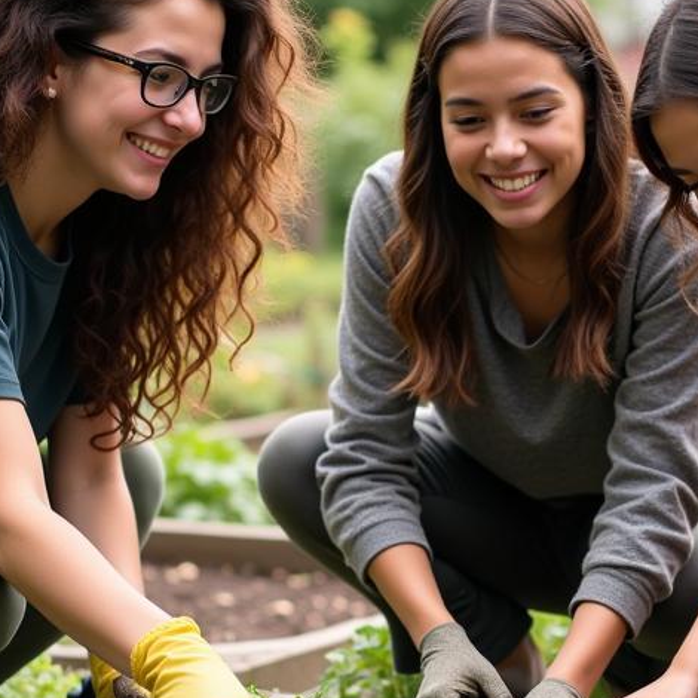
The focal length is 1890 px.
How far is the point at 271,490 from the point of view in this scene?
12.7 ft

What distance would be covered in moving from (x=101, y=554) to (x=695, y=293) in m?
1.15

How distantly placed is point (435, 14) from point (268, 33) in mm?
291

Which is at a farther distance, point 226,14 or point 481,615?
point 481,615

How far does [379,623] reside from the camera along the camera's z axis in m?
4.12

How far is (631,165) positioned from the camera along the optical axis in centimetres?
347

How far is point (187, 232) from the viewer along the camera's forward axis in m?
3.42

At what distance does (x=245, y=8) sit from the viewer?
3.19 m

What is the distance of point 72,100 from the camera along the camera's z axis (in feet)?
10.0

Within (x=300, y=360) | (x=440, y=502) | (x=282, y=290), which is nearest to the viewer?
(x=440, y=502)

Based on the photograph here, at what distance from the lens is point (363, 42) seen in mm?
17266

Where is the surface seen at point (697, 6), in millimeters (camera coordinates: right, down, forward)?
(530, -521, 2875)

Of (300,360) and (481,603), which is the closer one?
(481,603)

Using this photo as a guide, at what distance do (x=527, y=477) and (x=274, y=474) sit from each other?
524 mm

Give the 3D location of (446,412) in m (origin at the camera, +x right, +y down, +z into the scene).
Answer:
(0.19, 0.12, 3.66)

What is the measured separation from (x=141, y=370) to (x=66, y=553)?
69 cm

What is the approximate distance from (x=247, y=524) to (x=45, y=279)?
276cm

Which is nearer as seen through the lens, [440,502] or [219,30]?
[219,30]

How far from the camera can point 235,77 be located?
3.24 meters

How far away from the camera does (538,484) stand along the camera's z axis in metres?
3.72

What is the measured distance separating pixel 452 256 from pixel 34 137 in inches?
31.9

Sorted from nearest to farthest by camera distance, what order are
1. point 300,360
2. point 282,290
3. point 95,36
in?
1. point 95,36
2. point 300,360
3. point 282,290

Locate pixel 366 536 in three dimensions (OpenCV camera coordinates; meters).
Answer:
(0.03, 0.35, 3.48)
